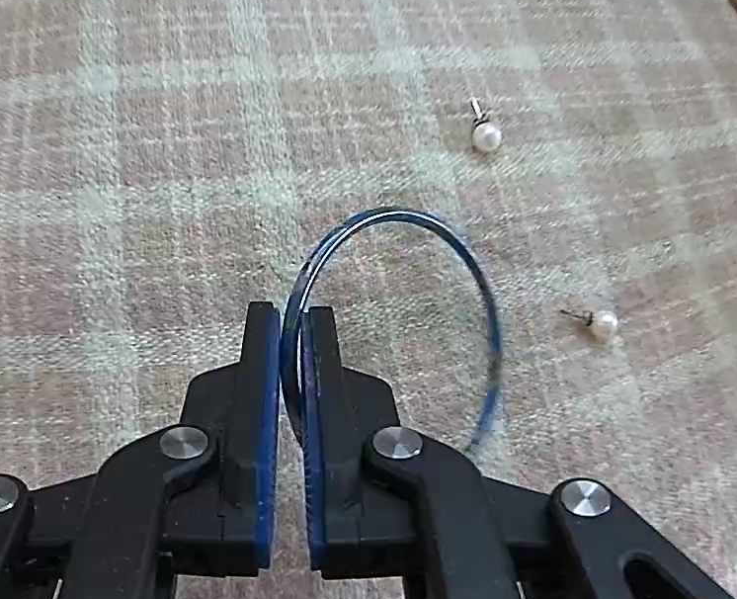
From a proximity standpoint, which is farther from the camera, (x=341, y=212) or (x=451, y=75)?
(x=451, y=75)

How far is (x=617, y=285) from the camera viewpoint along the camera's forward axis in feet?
0.589

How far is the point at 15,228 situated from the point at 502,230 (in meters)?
0.136

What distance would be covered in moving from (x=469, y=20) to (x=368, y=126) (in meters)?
0.062

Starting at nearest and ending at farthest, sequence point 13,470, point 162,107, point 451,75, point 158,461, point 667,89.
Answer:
point 158,461
point 13,470
point 162,107
point 451,75
point 667,89

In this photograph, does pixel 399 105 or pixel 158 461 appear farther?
pixel 399 105

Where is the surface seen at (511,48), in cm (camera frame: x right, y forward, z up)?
(5.2, 19.5, 8.4)

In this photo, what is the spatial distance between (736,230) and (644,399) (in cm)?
8.1

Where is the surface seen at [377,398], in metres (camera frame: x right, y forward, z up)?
(0.002, 0.097, -0.016)

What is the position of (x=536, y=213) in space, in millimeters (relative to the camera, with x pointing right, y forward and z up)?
(51, 178, 24)

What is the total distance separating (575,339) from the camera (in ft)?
0.564

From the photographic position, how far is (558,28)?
0.203m

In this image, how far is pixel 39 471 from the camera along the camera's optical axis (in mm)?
128

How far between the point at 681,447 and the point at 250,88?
0.173 metres

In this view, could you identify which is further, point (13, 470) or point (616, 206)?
point (616, 206)

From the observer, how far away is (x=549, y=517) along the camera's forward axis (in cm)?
7.5

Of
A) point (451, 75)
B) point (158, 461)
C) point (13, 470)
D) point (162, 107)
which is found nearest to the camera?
point (158, 461)

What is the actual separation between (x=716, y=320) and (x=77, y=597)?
0.653ft

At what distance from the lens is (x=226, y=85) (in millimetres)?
165

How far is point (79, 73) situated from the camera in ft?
0.508

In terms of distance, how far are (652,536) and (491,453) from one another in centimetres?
9.1

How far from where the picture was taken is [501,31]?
19.6 centimetres

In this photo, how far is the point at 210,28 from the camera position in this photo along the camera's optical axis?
16.9 cm
